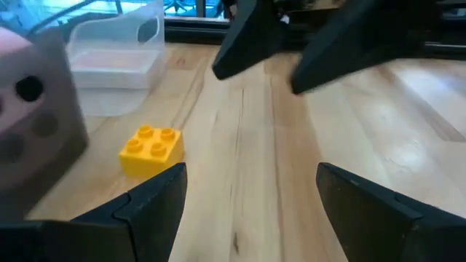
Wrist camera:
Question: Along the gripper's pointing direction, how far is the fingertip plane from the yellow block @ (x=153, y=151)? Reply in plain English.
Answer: The yellow block @ (x=153, y=151): 3.7cm.

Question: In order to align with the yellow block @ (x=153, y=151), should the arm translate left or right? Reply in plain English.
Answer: My answer: left.

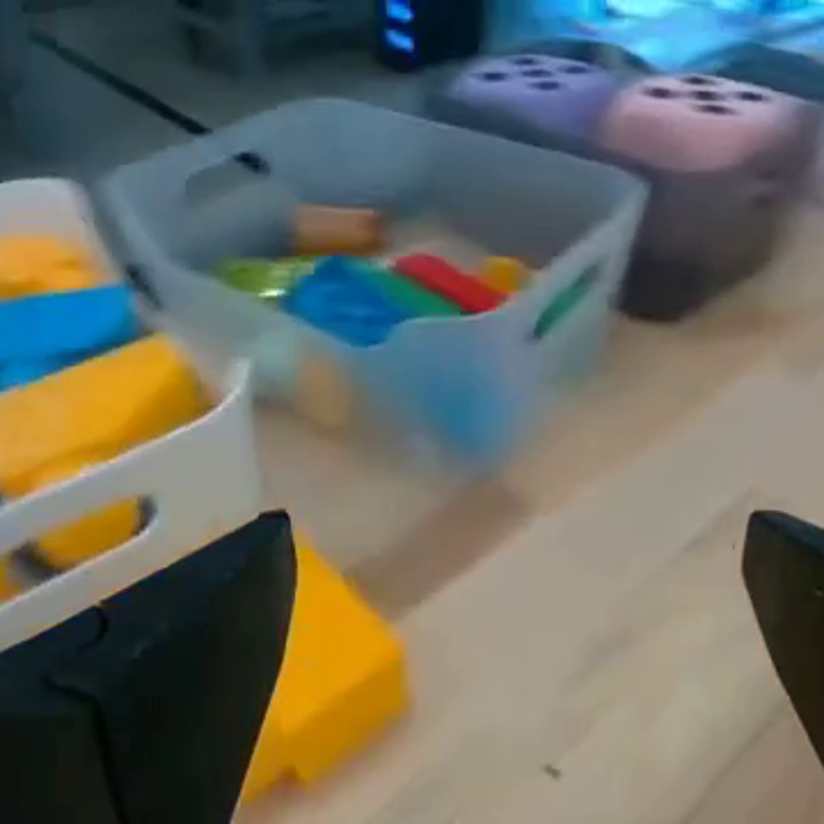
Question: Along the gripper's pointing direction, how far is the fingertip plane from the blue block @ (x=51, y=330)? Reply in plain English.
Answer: The blue block @ (x=51, y=330): 14.4cm.

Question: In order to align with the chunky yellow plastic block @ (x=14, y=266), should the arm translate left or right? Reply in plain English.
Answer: My answer: left.

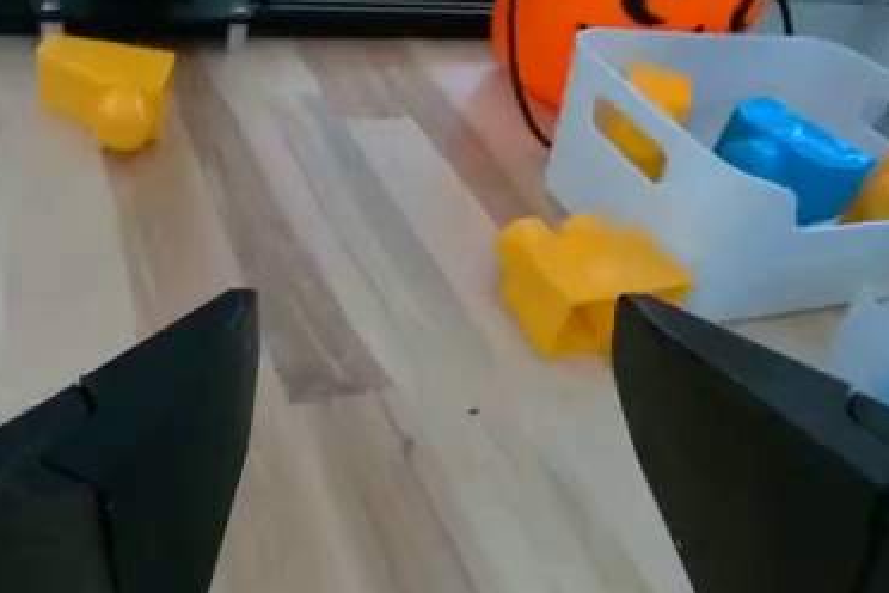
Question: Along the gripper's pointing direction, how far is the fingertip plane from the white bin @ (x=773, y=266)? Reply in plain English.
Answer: The white bin @ (x=773, y=266): 20.0cm.

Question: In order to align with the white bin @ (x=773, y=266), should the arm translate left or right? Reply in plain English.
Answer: My answer: right.

